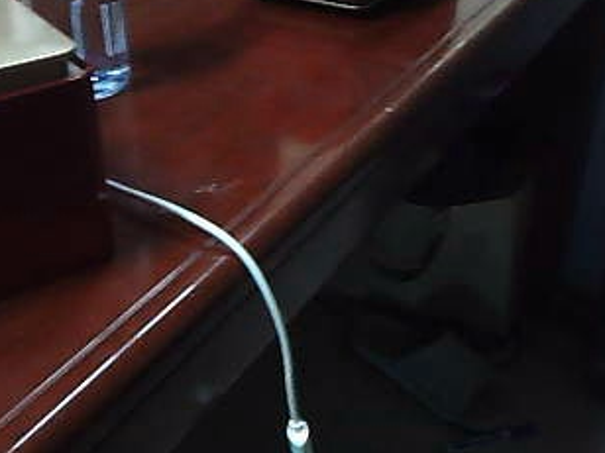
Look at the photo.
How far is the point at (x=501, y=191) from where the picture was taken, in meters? roughly 1.21 m
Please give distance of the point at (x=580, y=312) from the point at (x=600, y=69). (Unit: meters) roughly 0.41 m
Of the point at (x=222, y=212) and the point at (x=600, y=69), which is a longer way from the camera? the point at (x=600, y=69)
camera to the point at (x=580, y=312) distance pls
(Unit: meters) roughly 1.41 m
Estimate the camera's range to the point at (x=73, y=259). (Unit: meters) roughly 0.34 m
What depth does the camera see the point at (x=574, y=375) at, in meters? roughly 1.30 m
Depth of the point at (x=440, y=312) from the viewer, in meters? roughly 1.32 m
